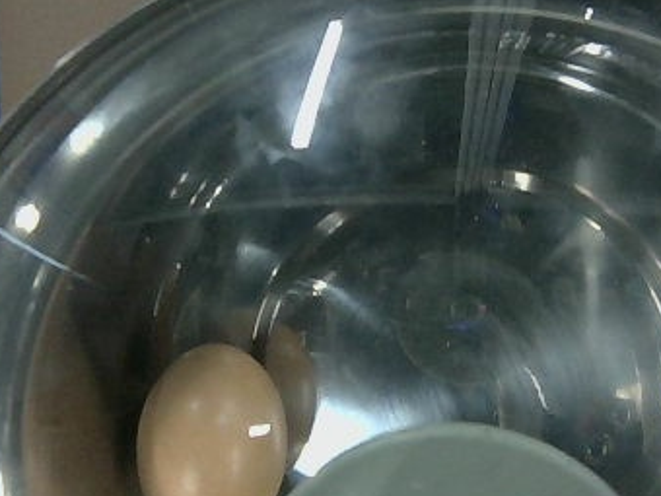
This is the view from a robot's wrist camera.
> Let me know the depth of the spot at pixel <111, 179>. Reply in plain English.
The distance from the camera to the spot at pixel <111, 179> is 20.0 cm.
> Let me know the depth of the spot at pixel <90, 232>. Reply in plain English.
The distance from the camera to the spot at pixel <90, 232> is 20.7 cm.
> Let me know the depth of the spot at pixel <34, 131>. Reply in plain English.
The distance from the camera to the spot at pixel <34, 131> is 18.5 cm.
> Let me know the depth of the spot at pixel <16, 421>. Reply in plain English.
The distance from the camera to the spot at pixel <16, 421> is 21.1 cm.
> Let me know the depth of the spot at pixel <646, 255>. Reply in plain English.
The distance from the camera to the spot at pixel <646, 255> is 26.0 cm.
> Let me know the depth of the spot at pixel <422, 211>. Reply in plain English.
The distance from the camera to the spot at pixel <422, 211> is 27.4 cm.
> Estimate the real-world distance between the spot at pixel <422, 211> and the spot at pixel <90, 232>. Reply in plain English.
The straight-line distance between the spot at pixel <422, 211> and the spot at pixel <90, 232> is 10.6 cm.
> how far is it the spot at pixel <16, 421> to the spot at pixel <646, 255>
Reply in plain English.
The spot at pixel <16, 421> and the spot at pixel <646, 255> sit about 17.5 cm from each other.
